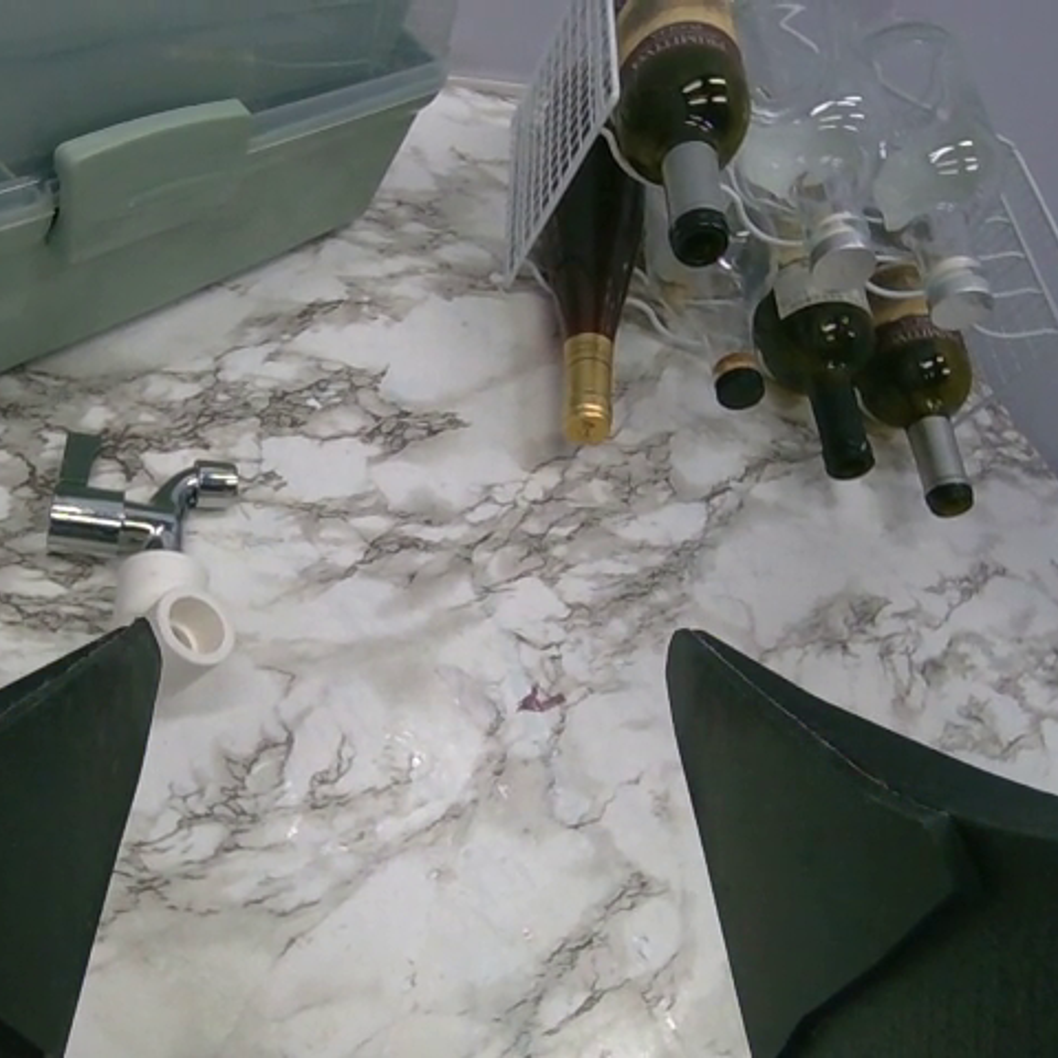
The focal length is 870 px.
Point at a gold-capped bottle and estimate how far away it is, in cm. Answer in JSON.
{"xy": [587, 247], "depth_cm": 54.7}
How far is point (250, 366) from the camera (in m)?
0.47
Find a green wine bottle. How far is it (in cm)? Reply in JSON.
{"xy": [686, 98], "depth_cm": 46.1}
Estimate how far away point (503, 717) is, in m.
0.42
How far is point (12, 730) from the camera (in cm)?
9.9
